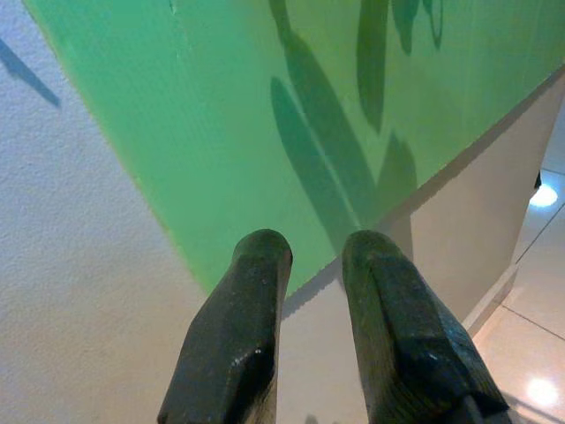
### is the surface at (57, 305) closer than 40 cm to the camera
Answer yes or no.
Yes

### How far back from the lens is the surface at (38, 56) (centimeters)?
14.3 cm

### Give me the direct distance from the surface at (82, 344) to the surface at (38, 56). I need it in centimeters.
15.9 cm

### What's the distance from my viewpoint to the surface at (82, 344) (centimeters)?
21.3 cm

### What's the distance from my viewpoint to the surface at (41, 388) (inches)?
8.2 in

